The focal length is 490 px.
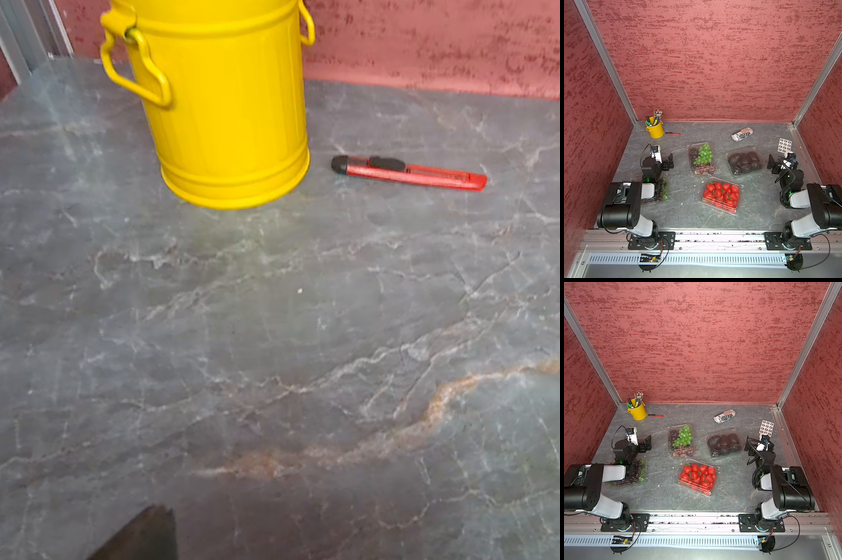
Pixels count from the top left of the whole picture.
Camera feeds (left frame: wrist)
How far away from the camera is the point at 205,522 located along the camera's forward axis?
0.650ft

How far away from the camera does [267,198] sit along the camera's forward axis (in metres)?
0.31

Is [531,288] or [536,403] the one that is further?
[531,288]

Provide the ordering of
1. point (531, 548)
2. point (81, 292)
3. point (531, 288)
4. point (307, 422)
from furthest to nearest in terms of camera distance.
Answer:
point (81, 292)
point (531, 288)
point (307, 422)
point (531, 548)

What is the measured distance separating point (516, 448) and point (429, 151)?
0.679ft

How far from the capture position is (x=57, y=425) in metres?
0.23

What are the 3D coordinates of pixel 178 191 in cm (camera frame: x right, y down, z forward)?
(-5.6, -5.1, 31.9)

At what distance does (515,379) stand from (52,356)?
0.687ft

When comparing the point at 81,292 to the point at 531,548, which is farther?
the point at 81,292

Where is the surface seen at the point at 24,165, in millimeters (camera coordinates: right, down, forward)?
(-150, -68, 356)

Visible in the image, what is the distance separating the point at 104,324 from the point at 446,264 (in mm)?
173

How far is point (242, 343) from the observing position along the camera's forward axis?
9.71 inches

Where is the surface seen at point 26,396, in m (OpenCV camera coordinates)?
(-0.100, 0.044, 0.246)

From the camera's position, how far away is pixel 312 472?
0.20 metres

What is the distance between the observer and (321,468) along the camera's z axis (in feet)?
0.67

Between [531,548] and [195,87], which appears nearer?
[531,548]

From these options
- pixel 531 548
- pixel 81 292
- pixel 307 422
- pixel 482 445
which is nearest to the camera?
pixel 531 548

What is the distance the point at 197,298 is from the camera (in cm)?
26.8

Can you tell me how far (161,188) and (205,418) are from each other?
15.5 centimetres

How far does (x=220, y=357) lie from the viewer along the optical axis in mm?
244

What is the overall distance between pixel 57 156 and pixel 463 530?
1.045 feet

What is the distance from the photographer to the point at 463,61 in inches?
15.50

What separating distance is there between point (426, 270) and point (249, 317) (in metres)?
0.10
